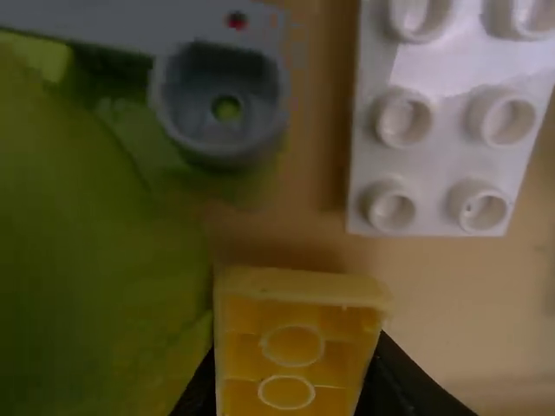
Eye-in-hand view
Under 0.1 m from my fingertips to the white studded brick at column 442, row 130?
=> yes
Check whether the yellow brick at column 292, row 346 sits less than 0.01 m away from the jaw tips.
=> no
